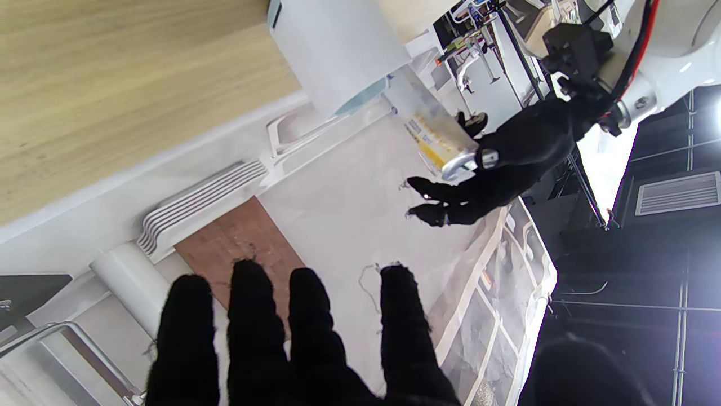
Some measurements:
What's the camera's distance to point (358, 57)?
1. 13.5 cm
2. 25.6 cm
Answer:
2. 25.6 cm
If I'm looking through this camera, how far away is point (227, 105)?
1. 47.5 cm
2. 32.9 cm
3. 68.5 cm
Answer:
1. 47.5 cm
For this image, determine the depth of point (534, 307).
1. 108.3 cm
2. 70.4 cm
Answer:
1. 108.3 cm
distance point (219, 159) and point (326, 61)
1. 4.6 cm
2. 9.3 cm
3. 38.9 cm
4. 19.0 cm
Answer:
3. 38.9 cm
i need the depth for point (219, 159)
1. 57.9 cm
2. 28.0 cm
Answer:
1. 57.9 cm
